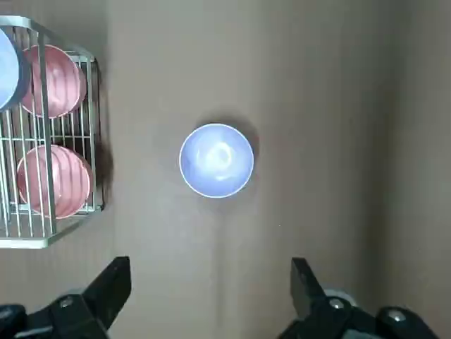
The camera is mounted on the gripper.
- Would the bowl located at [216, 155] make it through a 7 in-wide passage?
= Yes.
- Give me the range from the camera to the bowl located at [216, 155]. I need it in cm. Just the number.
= 53.5
